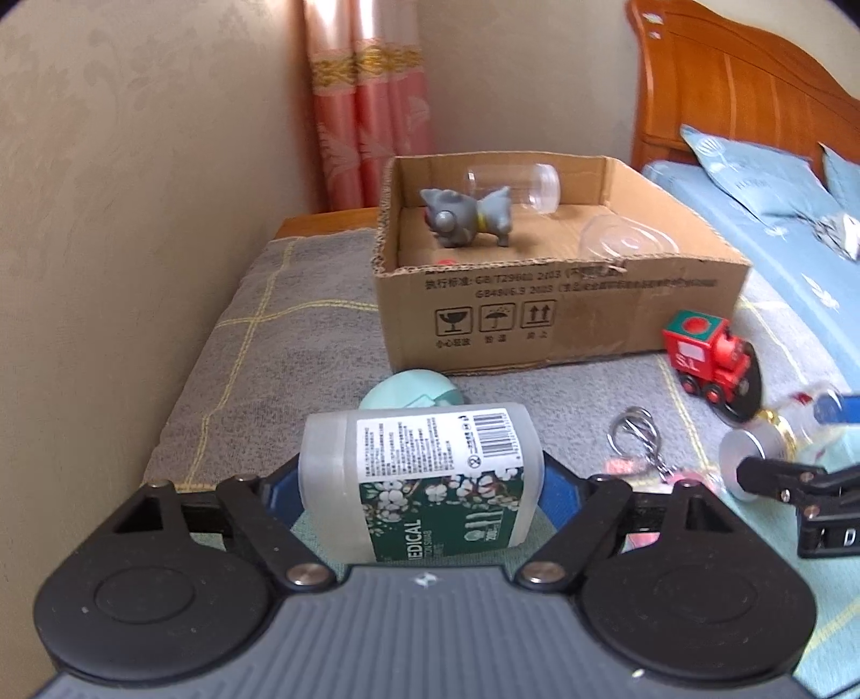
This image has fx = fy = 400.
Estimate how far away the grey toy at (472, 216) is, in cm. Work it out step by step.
Real size: about 6.9 cm
Opposite edges: (425, 218), (511, 216)
Apparent size = sqrt((511 - 425)^2 + (218 - 216)^2) = 86 px
Distance = focal length * real size / apparent size = 400 * 6.9 / 86 = 32.1 cm
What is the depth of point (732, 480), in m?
0.15
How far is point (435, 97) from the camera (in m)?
1.08
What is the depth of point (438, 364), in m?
0.24
